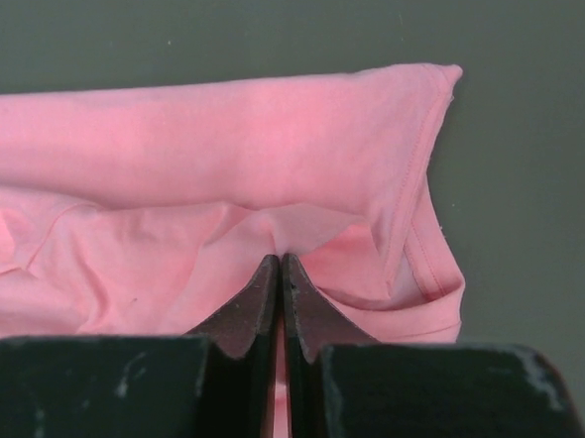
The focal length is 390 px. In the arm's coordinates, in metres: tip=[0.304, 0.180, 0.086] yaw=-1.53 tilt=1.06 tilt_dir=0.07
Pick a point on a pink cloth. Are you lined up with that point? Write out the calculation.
Pink cloth: at (131, 206)
Where the gripper would land, going straight down: (289, 269)
Offset right in the picture ≈ -0.092 m
Offset up in the picture ≈ 0.036 m
Picture right, in the arm's axes = (cos(yaw), sin(yaw)) = (cos(-1.53), sin(-1.53)) = (0.041, -0.999)
Picture up, in the arm's axes = (-sin(yaw), cos(yaw)) = (0.999, 0.041)
Move = offset right × picture right + offset up × picture up = -0.092 × (0.041, -0.999) + 0.036 × (0.999, 0.041) = (0.032, 0.093) m
Target = tip + move = (0.304, 0.180) + (0.032, 0.093) = (0.336, 0.273) m
Distance to move = √(0.032² + 0.093²) = 0.098 m
Lined up (within 0.02 m)? 0.098 ≥ 0.02, so no
